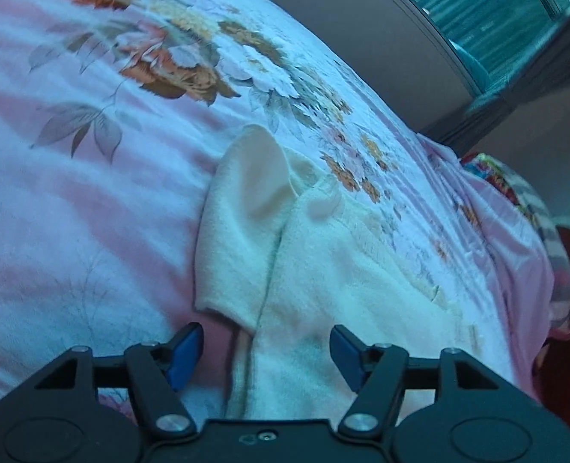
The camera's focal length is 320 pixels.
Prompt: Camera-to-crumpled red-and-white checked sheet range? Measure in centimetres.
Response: I can't answer that: there isn't a crumpled red-and-white checked sheet in the photo.

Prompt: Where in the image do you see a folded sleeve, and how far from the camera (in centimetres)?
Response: <242, 206>, 19.0 cm

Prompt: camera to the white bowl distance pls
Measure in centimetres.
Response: No white bowl in view, so I can't say.

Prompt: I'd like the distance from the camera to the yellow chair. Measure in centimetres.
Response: The camera can't see the yellow chair from here.

